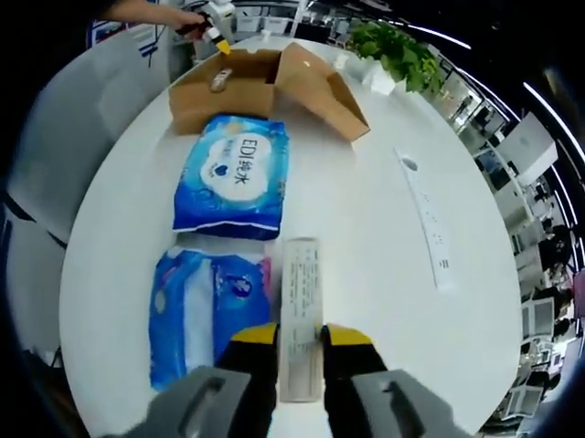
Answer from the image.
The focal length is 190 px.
Given pixel column 188, row 239 and pixel column 423, row 146, the farther one from the lens is pixel column 423, row 146.
Along the camera's viewing axis, pixel column 372, row 182 is 275 millimetres out.
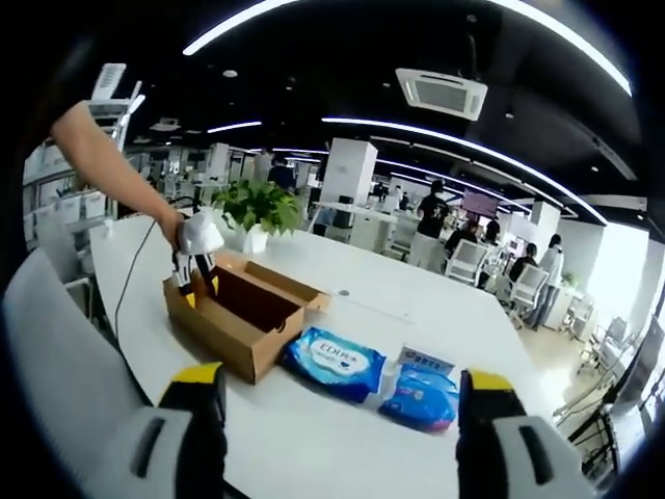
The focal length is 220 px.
Given pixel column 356, row 142 and pixel column 360, row 281, the farther one from the lens is pixel column 356, row 142.
Along the camera's viewing axis, pixel column 186, row 175 is 4470 millimetres out.
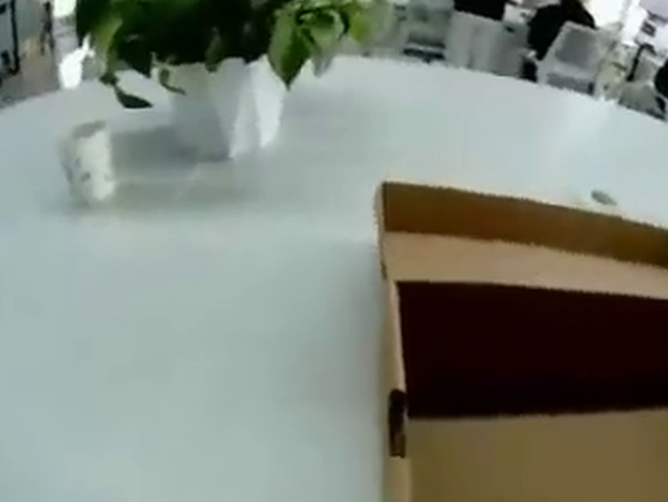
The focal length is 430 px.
Given pixel column 317, row 388 and pixel column 422, row 9, the farther one from the lens is pixel column 422, row 9.
Along the camera's viewing axis, pixel column 440, row 29 is 2720 millimetres out.
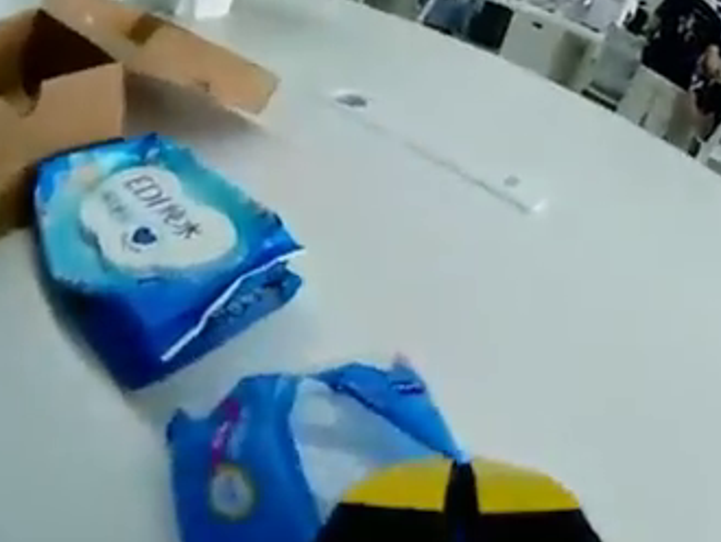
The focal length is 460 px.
Given pixel column 140, row 274 and pixel column 595, row 3, the farther one from the lens is pixel column 595, row 3.
Along the camera's viewing axis, pixel column 311, row 138 is 418 millimetres out.
